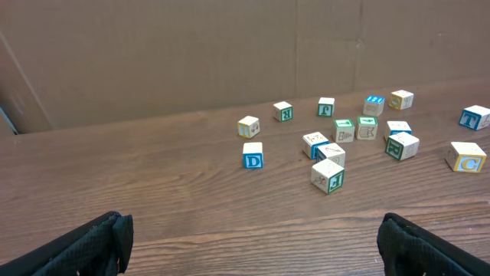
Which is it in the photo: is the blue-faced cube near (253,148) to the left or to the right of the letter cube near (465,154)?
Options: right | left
left
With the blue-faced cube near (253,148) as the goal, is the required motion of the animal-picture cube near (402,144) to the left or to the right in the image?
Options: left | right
left
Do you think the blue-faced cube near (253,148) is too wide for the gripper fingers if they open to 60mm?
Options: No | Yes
No
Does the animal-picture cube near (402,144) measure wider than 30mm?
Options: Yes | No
Yes
